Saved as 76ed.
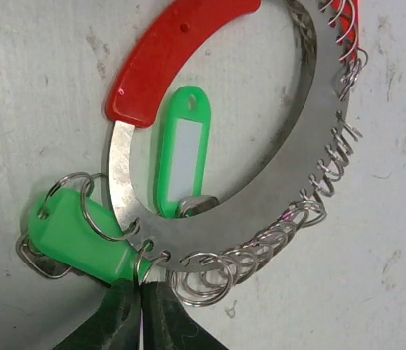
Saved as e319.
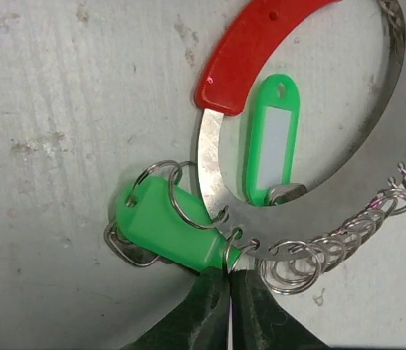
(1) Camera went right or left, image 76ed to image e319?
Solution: left
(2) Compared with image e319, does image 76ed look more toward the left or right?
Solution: right
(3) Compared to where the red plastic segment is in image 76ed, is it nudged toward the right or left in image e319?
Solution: right
